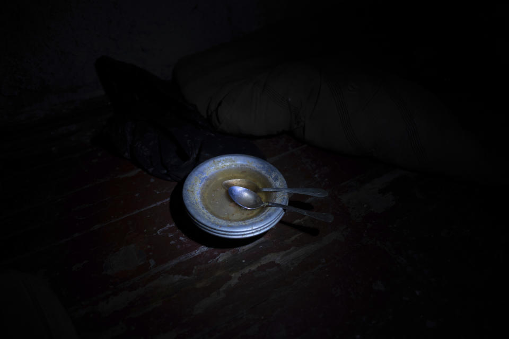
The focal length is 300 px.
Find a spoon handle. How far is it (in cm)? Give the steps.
Pixel: (305, 212)
Edges: (265, 202), (333, 219)
Size in pixels = sqrt((333 - 265)**2 + (219 - 202)**2) = 70 px
Actual size ~ 11.8 cm
Depth = focal length * actual size / size in pixels = 300 * 11.8 / 70 = 50.6 cm
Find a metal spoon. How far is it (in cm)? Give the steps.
Pixel: (257, 203)
Edges: (228, 192), (333, 219)
Size in pixels = sqrt((333 - 228)**2 + (219 - 192)**2) = 108 px
Actual size ~ 19.5 cm
Depth = focal length * actual size / size in pixels = 300 * 19.5 / 108 = 54.2 cm
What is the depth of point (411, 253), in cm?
59.0
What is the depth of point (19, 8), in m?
0.745
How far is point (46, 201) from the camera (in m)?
0.700
